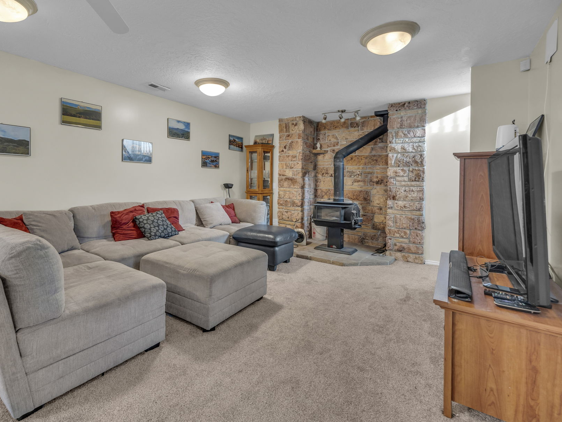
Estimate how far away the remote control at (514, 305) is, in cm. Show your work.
Opposite edges: (493, 301), (540, 310)
True size across the view ≈ 21.2 cm
Size in the image = √((540 - 493)² + (310 - 301)²) = 48 px
Focal length ≈ 280 px
Depth = focal length · true size / size in the image = 280 · 21.2 / 48 = 123.7 cm
